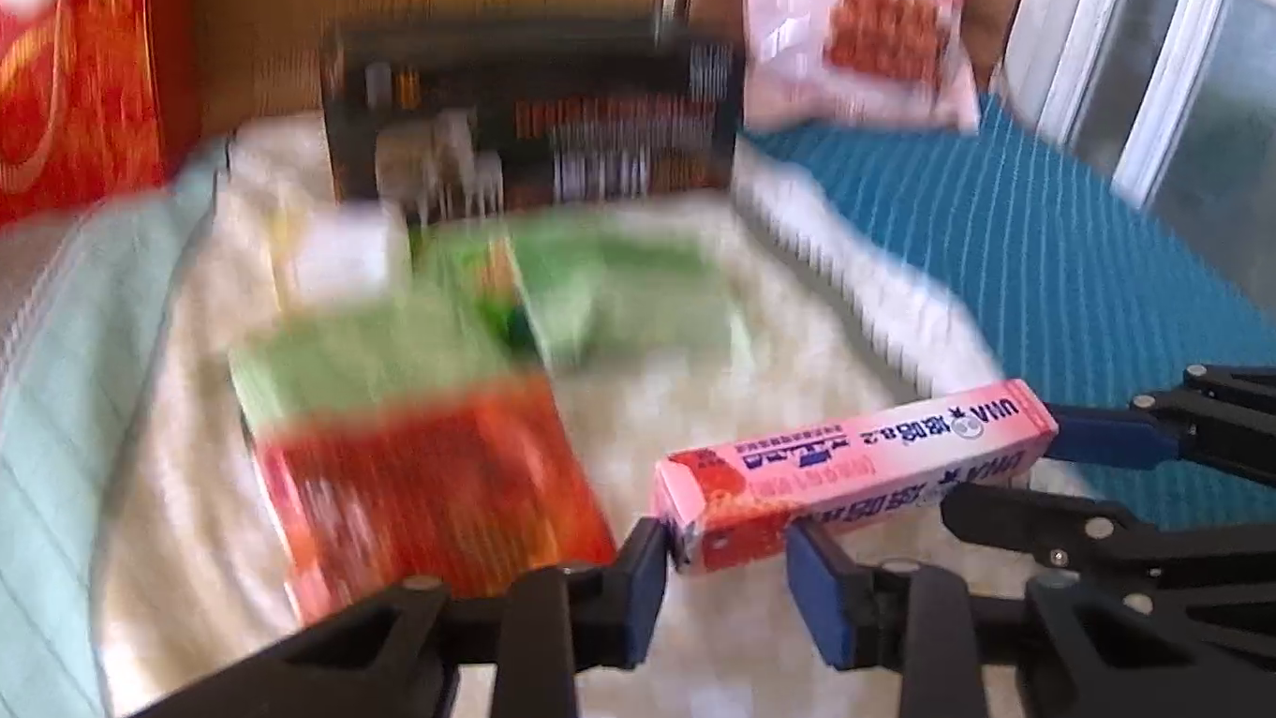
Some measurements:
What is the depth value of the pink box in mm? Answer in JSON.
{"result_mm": 147}
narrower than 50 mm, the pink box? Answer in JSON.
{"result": true}
